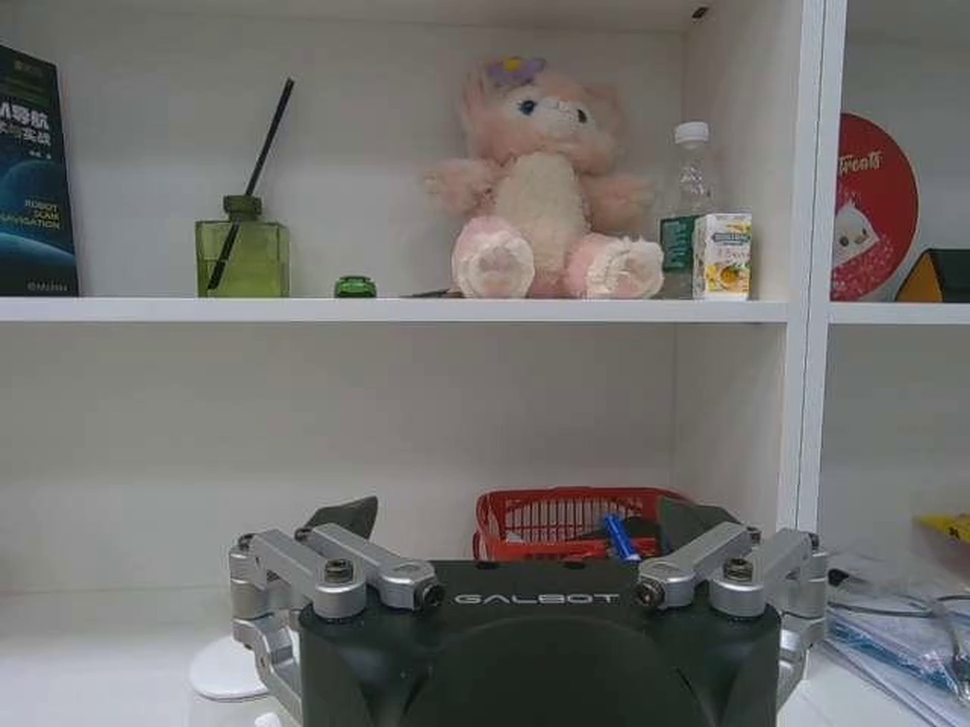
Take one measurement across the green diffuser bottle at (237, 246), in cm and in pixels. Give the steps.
Actual span ~ 9.9 cm
Opposite edges: (196, 246), (288, 246)
Span in the image = 288 - 196 = 92 px
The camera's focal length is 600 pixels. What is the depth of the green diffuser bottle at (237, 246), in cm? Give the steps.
Depth = focal length * actual span / span in the image = 600 * 9.9 / 92 = 64.6 cm
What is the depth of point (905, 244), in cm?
68.5
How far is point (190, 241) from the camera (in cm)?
68.6
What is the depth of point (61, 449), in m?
0.698
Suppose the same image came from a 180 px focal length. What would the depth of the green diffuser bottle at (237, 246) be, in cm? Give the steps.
Depth = focal length * actual span / span in the image = 180 * 9.9 / 92 = 19.4 cm
